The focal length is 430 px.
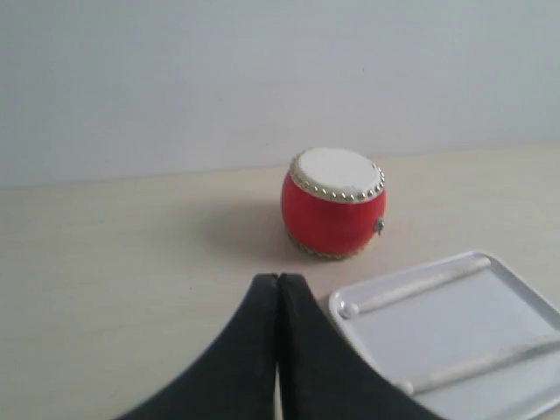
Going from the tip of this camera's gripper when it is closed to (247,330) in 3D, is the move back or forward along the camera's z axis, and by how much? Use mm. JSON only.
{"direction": "back", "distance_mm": 34}

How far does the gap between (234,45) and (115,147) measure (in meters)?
0.23

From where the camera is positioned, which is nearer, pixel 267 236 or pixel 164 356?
pixel 164 356

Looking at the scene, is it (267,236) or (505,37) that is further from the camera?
(505,37)

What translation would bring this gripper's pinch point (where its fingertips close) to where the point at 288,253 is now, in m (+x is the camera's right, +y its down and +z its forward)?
(0.011, 0.051, 0.450)

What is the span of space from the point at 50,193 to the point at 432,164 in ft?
2.10

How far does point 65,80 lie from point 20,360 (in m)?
0.34

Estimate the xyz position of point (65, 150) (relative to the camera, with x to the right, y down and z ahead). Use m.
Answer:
(-0.303, -0.058, 0.617)

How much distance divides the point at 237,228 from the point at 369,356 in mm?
245

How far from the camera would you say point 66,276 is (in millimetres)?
508

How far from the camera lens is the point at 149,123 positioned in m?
0.63

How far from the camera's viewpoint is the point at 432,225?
647 mm

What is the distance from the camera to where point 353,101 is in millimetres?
712

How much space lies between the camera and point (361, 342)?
18.29 inches

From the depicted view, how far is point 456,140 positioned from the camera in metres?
0.83

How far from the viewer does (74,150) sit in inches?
24.49

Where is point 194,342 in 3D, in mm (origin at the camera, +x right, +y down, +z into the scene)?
(-87, 157, 449)

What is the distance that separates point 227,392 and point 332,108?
67.1 centimetres

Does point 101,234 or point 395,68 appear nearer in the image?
point 101,234

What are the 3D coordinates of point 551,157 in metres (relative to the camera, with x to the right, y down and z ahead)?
(0.537, -0.065, 0.856)

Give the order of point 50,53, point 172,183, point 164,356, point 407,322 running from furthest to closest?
point 172,183, point 50,53, point 407,322, point 164,356

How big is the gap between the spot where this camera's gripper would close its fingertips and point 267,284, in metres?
0.02

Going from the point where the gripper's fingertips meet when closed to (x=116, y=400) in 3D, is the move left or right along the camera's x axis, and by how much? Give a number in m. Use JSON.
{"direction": "left", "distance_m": 0.148}

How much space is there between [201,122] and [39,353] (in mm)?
366

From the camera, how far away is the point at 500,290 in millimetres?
547

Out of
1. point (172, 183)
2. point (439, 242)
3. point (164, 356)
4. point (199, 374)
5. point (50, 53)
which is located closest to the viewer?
point (199, 374)

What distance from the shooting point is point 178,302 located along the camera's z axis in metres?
0.49
